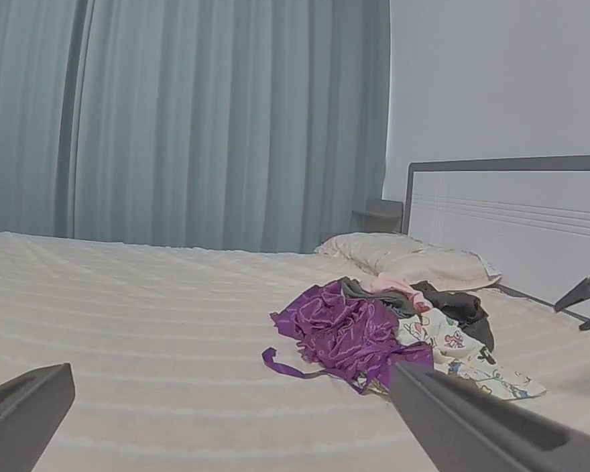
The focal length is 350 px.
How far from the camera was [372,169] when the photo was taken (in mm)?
2038

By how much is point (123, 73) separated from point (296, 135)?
0.974 m

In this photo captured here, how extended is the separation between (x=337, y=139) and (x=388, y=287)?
4.504 feet

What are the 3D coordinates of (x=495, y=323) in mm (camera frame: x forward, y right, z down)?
(899, 550, 242)

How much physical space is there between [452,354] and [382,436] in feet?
0.817

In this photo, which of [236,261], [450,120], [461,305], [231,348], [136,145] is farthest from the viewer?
[136,145]

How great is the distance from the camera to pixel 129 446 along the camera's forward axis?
34.7 centimetres

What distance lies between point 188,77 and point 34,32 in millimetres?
913

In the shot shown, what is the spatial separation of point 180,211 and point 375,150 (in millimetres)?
1168

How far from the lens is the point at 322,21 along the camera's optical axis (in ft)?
5.780

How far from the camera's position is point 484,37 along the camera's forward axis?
120.4 cm

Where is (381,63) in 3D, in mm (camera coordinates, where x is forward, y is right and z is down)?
(1913, 542, -1000)

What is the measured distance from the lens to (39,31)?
1.332m

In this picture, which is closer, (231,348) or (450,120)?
(231,348)

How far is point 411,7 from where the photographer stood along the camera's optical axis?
1.652m

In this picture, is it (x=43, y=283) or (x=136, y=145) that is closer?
(x=43, y=283)

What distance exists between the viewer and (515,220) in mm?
1105

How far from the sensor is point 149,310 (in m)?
0.755

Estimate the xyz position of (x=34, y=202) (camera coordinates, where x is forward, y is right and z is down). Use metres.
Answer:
(1.468, -1.330, -0.152)

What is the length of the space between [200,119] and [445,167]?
3.902ft

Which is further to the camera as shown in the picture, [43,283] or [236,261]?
[236,261]

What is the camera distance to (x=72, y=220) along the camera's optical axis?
1.558 metres

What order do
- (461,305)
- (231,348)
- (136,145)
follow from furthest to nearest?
1. (136,145)
2. (461,305)
3. (231,348)
